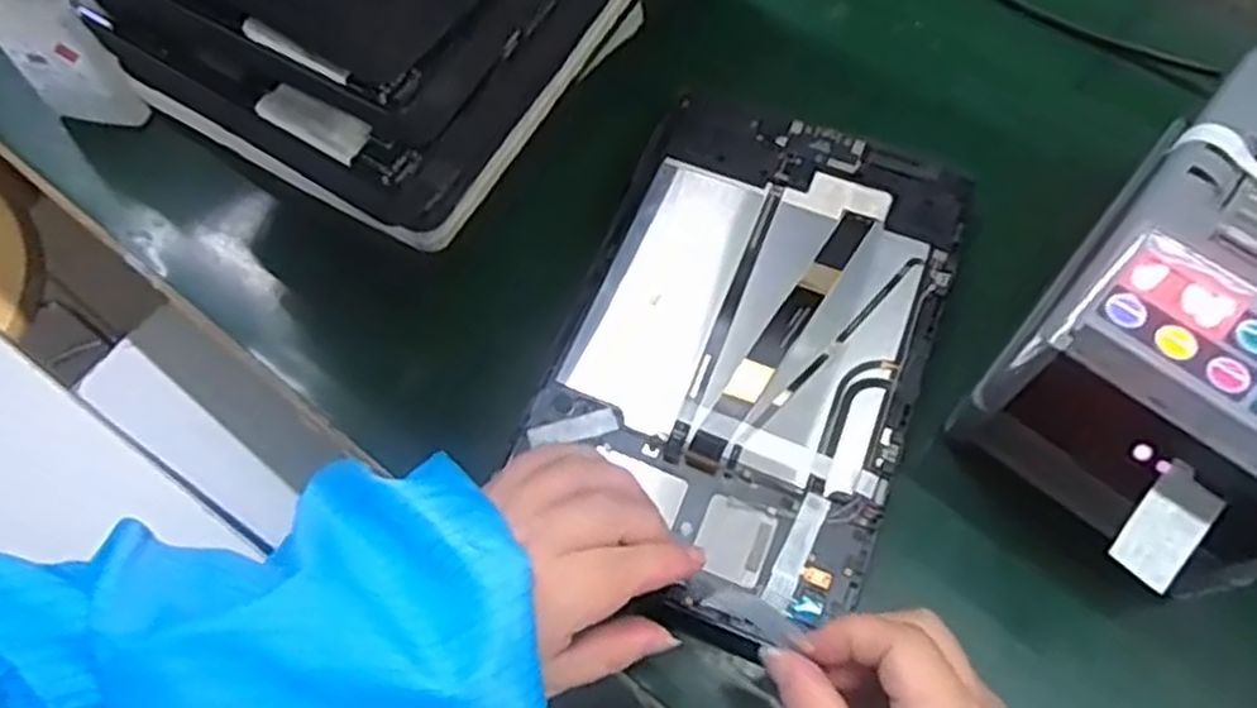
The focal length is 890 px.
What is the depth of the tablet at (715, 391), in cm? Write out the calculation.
Endpoints: (852, 134), (708, 571)
True size ≈ 20.2 cm
Apparent size = √((852 - 708)² + (571 - 134)²) = 460 px
Distance from the camera = focal length · true size / apparent size = 890 · 20.2 / 460 = 39.1 cm
